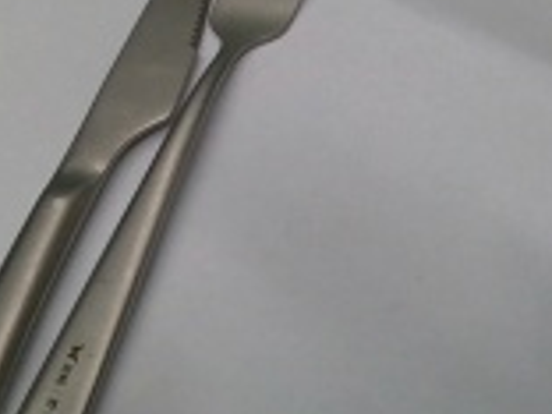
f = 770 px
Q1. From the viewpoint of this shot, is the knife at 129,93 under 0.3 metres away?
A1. Yes

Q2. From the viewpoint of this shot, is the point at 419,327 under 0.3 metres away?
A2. Yes

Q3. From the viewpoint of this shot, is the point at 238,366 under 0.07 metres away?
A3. No

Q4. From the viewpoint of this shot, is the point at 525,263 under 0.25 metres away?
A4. Yes

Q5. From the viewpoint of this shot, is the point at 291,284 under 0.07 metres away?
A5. No

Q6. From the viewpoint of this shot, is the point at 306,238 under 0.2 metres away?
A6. Yes

